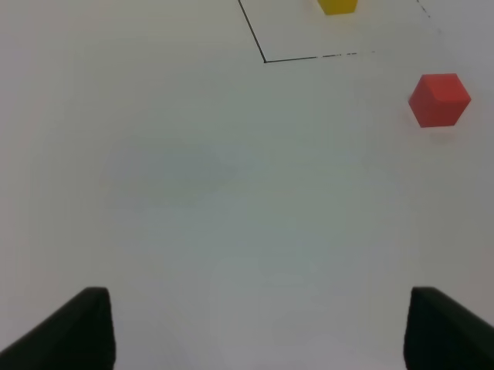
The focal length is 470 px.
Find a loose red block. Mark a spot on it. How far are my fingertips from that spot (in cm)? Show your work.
Where the fingertips would meet: at (263, 301), depth: about 12.4 cm
Loose red block: at (439, 99), depth: about 45.1 cm
Ahead = object depth - fingertip depth = 45.1 - 12.4 = 32.7 cm
Right of the fingertips: about 17.6 cm
Down from the fingertips: about -11.4 cm
Total distance = sqrt(ahead^2 + right^2 + down^2) = sqrt(32.7^2 + 17.6^2 + (-11.4)^2) = 38.8 cm
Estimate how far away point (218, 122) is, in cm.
46.5
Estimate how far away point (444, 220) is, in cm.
41.3
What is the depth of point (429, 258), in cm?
38.7
